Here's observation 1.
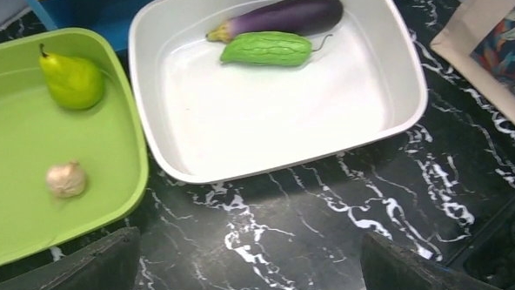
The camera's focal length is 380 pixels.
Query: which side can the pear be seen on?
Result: Left.
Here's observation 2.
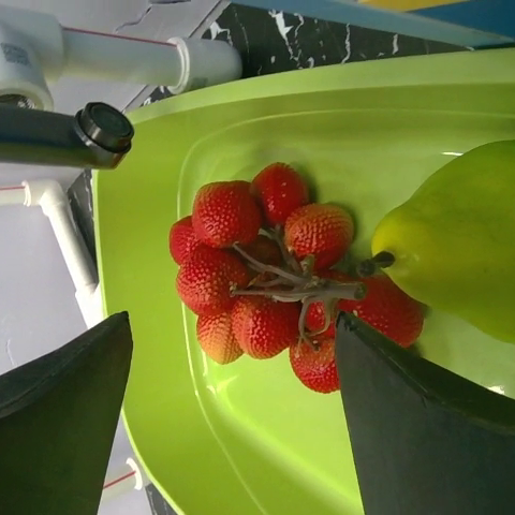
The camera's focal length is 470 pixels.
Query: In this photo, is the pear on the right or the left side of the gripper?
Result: Right.
